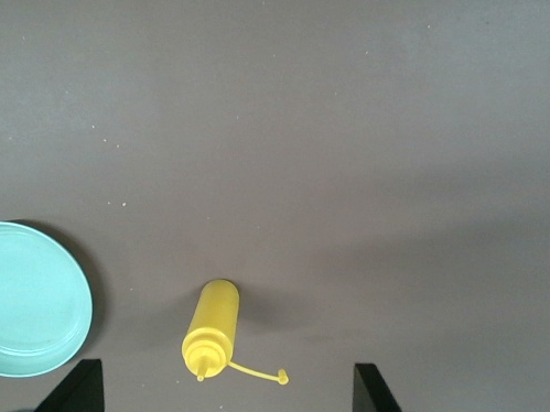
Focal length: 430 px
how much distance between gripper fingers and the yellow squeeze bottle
approx 23.2 centimeters
